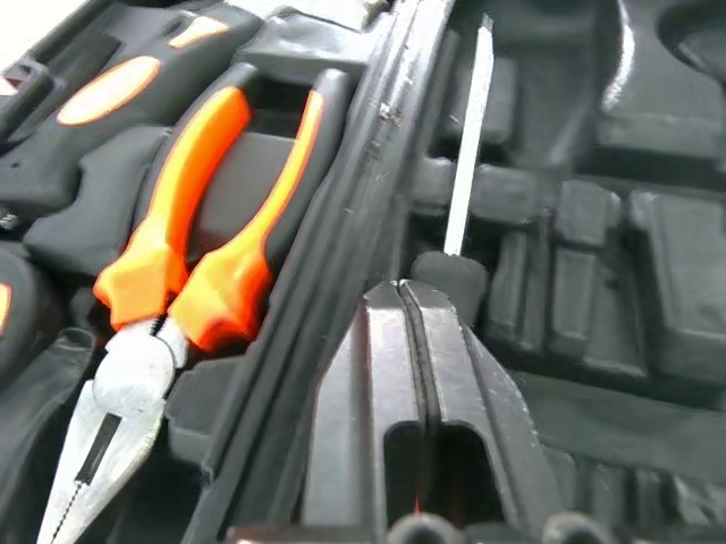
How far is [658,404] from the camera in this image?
106mm

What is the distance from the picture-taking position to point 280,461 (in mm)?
87

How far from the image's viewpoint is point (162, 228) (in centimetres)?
12.0

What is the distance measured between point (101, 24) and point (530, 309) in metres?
0.200

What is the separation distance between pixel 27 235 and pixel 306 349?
94 millimetres

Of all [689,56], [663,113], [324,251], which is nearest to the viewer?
[324,251]

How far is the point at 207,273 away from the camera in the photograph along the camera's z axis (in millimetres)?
109

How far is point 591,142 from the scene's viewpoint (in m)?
0.139

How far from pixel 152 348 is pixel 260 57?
11.7cm

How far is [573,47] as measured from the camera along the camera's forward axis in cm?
16.4

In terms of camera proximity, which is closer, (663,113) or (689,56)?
(663,113)

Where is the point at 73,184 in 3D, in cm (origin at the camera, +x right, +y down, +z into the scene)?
(-9.0, -2.8, 13.8)

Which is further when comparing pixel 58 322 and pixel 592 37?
pixel 592 37

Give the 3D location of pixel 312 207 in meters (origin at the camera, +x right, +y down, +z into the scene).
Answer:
(-0.013, -0.018, 0.118)

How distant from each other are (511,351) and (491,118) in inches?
3.17

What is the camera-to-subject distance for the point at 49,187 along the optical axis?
13.5cm

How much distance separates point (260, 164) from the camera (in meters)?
0.141

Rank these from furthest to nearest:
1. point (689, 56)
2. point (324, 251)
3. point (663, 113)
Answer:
1. point (689, 56)
2. point (663, 113)
3. point (324, 251)

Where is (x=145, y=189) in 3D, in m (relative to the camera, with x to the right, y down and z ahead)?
(-0.063, -0.025, 0.130)

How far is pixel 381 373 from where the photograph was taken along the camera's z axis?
2.56 inches

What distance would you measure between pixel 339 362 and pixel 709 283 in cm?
9.2

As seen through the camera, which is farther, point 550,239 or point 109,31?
point 109,31

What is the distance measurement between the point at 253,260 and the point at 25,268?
0.064 m
